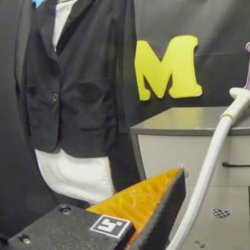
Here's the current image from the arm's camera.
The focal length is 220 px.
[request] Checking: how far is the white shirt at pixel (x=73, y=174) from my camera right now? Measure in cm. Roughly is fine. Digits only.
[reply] 69
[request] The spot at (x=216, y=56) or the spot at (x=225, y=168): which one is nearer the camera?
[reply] spot at (x=225, y=168)
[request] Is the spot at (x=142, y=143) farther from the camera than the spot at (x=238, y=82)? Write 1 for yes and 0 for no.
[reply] 0
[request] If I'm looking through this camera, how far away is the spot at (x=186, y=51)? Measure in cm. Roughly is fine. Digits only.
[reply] 90
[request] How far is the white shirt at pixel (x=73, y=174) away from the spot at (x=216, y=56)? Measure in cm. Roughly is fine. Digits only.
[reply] 81
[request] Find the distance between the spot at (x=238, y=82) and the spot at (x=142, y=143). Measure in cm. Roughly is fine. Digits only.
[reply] 66
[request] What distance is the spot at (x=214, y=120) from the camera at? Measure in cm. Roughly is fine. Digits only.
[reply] 52
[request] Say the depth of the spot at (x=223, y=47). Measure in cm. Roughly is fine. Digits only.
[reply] 87
